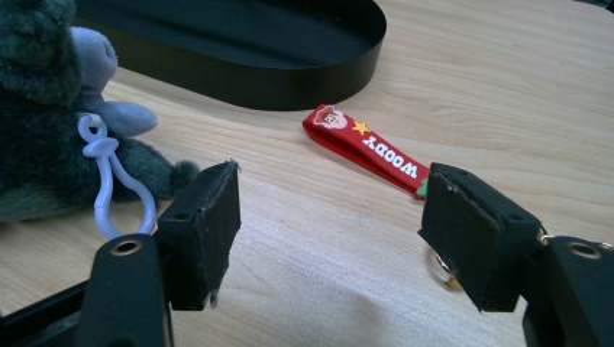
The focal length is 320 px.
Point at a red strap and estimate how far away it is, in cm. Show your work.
Pixel: (342, 133)
Endpoints: (360, 164), (377, 134)
Size in pixels = √((377 - 360)² + (164 - 134)²) = 34 px
Physical size ≈ 1.8 cm
Distance from the camera = focal length × physical size / size in pixels = 320 × 1.8 / 34 = 16.9 cm
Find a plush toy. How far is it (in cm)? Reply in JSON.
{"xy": [58, 60], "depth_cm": 9.1}
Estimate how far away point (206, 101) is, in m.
0.195
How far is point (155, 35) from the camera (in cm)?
23.9
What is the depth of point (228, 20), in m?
0.263
